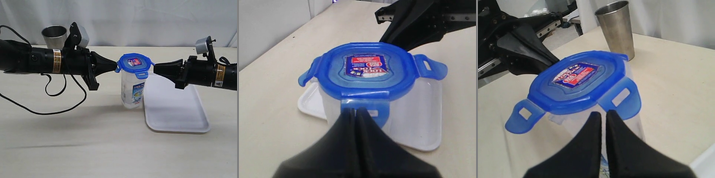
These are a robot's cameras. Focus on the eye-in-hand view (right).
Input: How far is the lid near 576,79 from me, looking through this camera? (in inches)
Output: 5.8 in
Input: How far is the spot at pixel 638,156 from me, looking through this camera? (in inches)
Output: 2.5 in
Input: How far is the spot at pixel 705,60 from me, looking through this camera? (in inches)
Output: 16.4 in
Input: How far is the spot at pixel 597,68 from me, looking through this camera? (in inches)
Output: 6.0 in
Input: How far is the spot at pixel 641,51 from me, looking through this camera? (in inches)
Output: 21.7 in
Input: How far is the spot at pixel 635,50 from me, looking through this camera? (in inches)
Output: 22.4 in
